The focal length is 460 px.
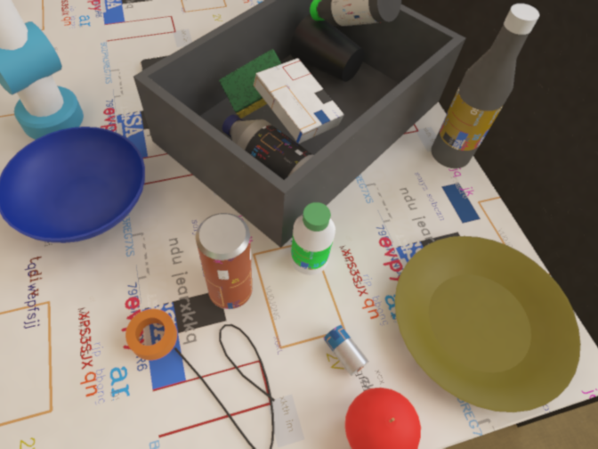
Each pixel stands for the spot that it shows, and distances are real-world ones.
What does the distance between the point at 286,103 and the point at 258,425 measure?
372 millimetres

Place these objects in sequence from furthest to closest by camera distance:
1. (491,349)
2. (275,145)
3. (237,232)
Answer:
1. (275,145)
2. (491,349)
3. (237,232)

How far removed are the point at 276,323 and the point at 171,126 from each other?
285mm

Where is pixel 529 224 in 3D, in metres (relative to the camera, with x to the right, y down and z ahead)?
(0.541, 0.001, 1.087)

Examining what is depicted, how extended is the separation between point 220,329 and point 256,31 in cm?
44.1

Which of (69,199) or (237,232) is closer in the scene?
(237,232)

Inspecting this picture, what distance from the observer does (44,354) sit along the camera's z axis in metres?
0.498

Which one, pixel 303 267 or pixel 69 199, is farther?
pixel 69 199

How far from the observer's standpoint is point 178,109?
0.544 metres

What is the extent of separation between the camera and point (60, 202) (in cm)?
59.9

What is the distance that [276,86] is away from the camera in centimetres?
57.6

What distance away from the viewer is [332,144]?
1.738 feet

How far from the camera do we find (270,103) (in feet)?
1.910

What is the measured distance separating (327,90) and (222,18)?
264 mm

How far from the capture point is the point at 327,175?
22.06 inches

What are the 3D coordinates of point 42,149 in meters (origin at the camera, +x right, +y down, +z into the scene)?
(-0.347, -0.102, 0.607)

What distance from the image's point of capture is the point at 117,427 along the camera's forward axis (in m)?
0.465

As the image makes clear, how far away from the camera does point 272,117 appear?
2.326 ft

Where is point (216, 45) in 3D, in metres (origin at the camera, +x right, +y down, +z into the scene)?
(-0.115, -0.250, 0.635)

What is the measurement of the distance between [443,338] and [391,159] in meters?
0.275

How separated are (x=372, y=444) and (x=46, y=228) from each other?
0.458m

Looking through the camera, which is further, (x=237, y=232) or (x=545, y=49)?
(x=545, y=49)

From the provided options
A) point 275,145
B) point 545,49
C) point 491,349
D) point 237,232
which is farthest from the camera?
point 545,49
